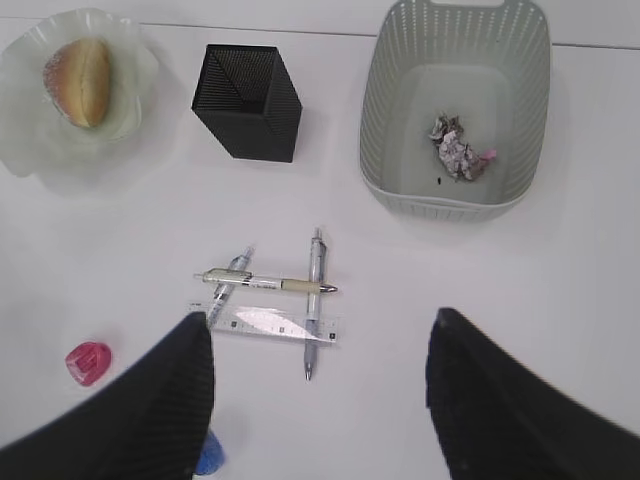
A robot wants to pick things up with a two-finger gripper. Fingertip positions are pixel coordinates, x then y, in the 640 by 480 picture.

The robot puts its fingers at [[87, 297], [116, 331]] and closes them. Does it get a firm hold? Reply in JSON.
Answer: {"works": false, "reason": "misses"}

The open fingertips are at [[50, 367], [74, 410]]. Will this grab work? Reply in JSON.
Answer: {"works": false, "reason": "misses"}

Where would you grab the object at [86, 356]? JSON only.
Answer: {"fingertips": [[88, 395], [99, 333]]}

